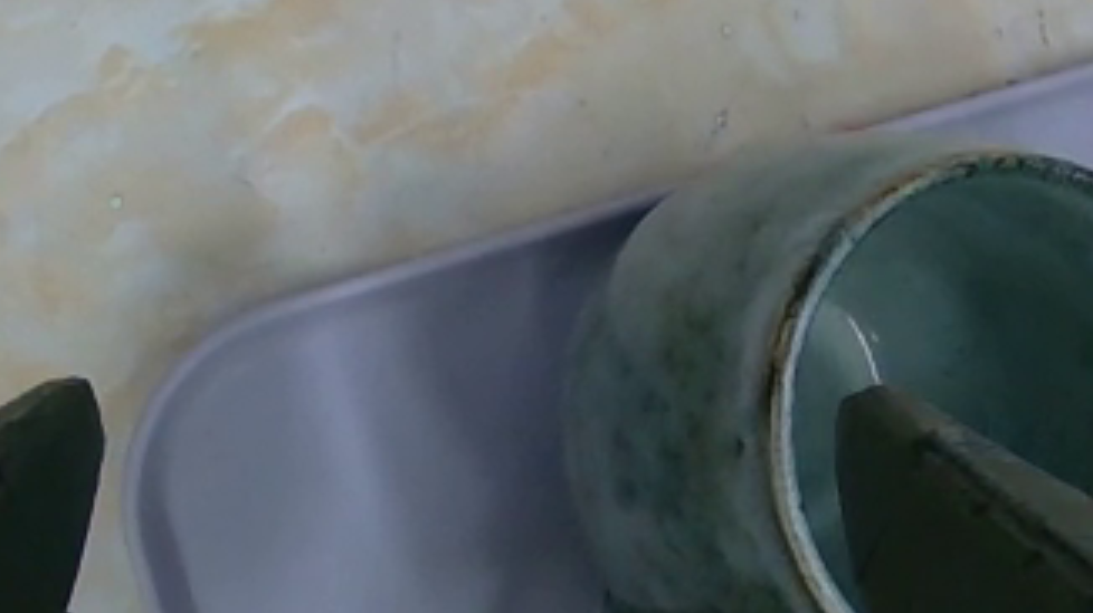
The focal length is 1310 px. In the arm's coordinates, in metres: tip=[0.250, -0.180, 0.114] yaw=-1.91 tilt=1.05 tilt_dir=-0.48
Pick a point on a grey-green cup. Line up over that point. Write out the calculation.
Grey-green cup: at (695, 420)
Spot straight below the gripper: (346, 439)
Gap right in the image: about 0.039 m
Gap up in the image: about 0.001 m
Image right, in the arm's axes = (cos(yaw), sin(yaw)) = (cos(-1.91), sin(-1.91)) = (-0.333, -0.943)
Image up, in the arm's axes = (-sin(yaw), cos(yaw)) = (0.943, -0.333)
Move = gap right * image right + gap up * image up = 0.039 * (-0.333, -0.943) + 0.001 * (0.943, -0.333) = (-0.012, -0.037) m
New position = tip + move = (0.250, -0.180) + (-0.012, -0.037) = (0.238, -0.217) m
Length of the move = sqrt((-0.012)^2 + (-0.037)^2) = 0.039 m
Already lined up (within 0.02 m)? 0.039 >= 0.02, so no
